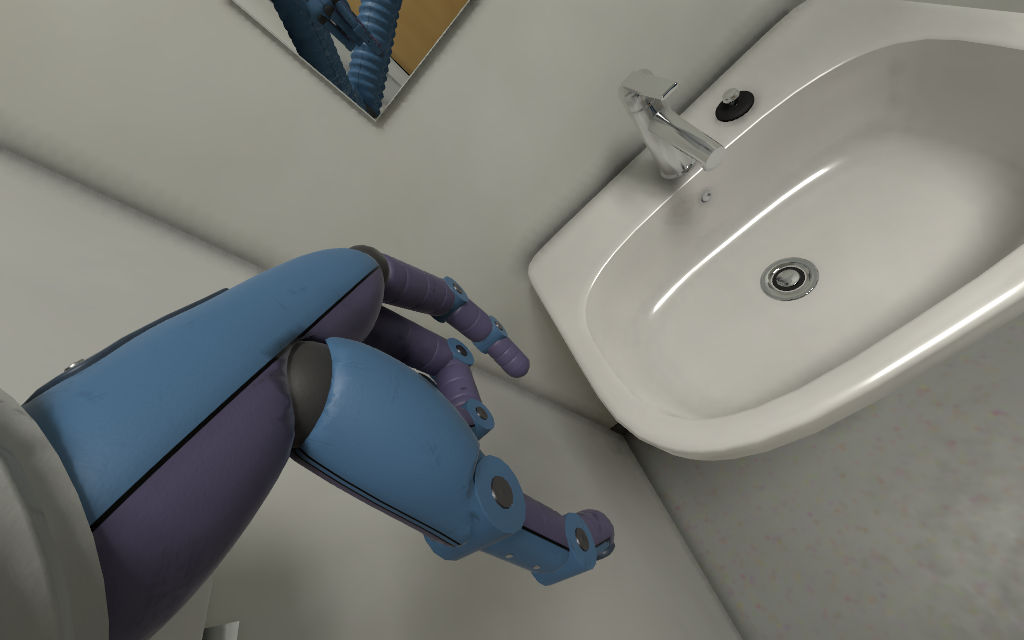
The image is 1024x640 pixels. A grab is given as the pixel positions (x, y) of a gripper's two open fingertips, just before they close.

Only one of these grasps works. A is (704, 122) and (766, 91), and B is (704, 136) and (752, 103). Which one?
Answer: A

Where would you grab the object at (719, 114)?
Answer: [[710, 118], [758, 92]]

